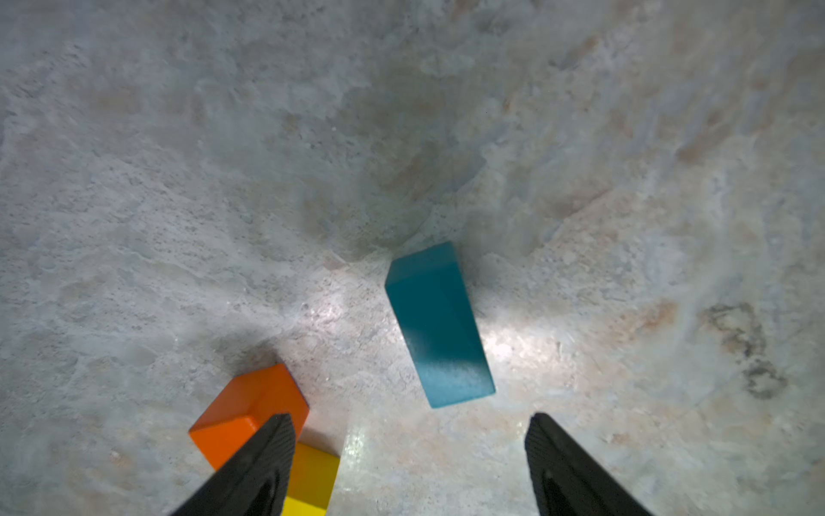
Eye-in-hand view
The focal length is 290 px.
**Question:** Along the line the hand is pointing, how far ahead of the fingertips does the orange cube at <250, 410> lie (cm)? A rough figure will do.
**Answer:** 1 cm

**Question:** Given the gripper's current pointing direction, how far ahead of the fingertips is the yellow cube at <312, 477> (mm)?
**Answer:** 17 mm

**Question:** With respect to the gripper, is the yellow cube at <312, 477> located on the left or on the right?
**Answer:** left

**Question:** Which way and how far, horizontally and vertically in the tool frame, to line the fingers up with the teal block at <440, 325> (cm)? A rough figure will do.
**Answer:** right 1 cm and up 3 cm

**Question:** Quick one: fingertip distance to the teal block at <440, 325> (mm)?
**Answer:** 33 mm

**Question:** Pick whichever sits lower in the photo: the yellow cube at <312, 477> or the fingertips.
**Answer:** the yellow cube at <312, 477>

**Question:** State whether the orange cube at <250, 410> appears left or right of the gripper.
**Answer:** left

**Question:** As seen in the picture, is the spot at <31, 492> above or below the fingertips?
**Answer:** below

